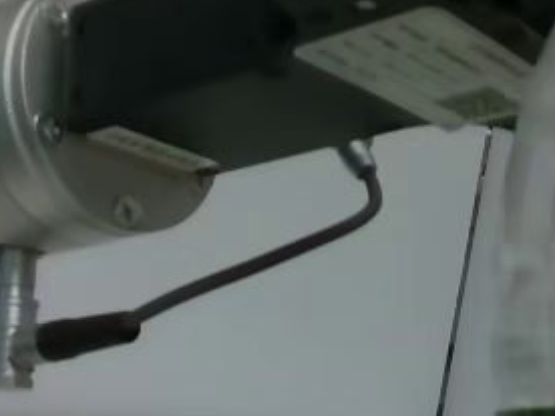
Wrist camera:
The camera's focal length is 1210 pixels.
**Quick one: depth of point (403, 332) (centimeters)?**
86.2 cm.

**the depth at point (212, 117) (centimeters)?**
22.5 cm.

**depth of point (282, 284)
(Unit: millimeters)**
829 mm.

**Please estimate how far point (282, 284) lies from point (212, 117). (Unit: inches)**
23.9 in.

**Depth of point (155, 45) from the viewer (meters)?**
0.218 m.

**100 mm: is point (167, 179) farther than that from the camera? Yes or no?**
Yes.

